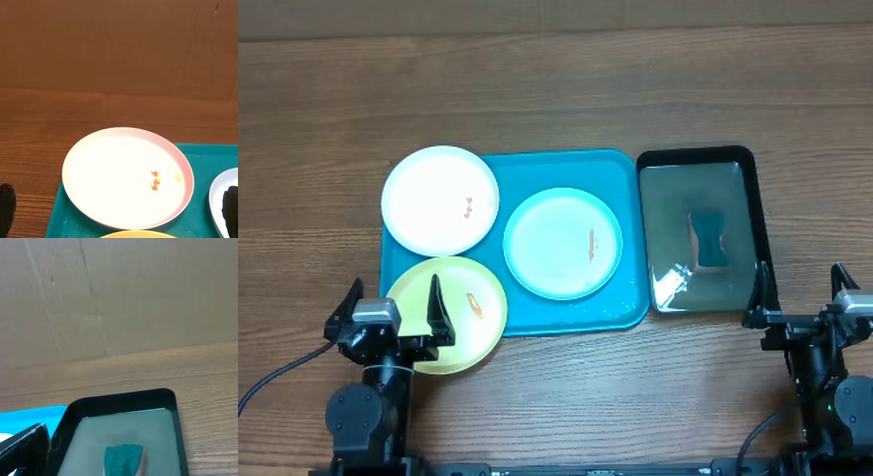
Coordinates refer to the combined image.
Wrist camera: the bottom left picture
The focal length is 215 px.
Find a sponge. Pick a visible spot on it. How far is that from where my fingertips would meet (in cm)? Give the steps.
Where the fingertips would meet: pixel (150, 434), depth ≈ 9.5 cm
Sponge: pixel (123, 459), depth ≈ 26.5 cm
Ahead = object depth - fingertip depth = 26.5 - 9.5 = 17.0 cm
Right of the fingertips ≈ -3.4 cm
Down from the fingertips ≈ 9.4 cm
Straight-line distance = √(ahead² + right² + down²) = √(17.0² + (-3.4)² + 9.4²) = 19.7 cm
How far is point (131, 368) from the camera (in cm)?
55.9
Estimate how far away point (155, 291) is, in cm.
57.5
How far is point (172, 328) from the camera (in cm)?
61.7
